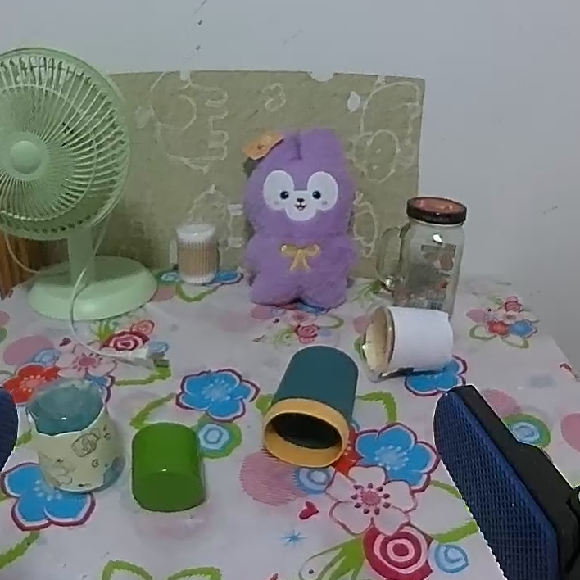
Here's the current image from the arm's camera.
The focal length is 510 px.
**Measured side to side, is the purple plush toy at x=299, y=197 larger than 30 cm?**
no

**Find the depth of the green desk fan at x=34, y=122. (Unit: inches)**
approximately 19.0 in

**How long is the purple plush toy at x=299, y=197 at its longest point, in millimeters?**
approximately 214 mm

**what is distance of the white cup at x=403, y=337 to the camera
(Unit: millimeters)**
approximately 444 mm

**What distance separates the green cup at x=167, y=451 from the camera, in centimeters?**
approximately 32.1 cm

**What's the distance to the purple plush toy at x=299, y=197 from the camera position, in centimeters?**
approximately 60.4 cm

